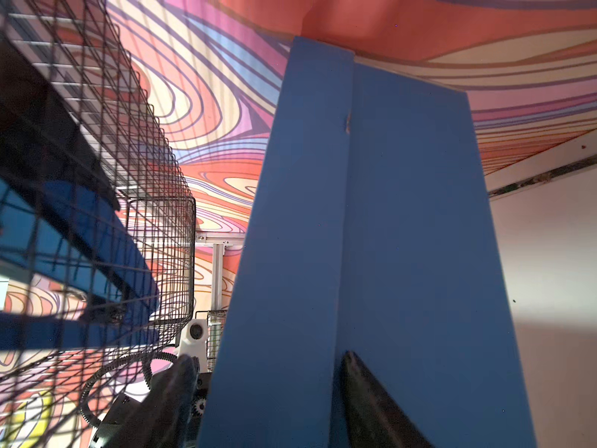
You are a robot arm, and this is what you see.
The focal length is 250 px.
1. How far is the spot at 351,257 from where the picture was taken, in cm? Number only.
10.7
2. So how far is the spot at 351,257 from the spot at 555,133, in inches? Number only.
11.4
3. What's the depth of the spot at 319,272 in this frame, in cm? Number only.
9.6
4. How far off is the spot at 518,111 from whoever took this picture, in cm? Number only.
23.8
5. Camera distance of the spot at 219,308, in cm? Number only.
72.3
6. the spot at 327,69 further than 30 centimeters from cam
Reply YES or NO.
NO.
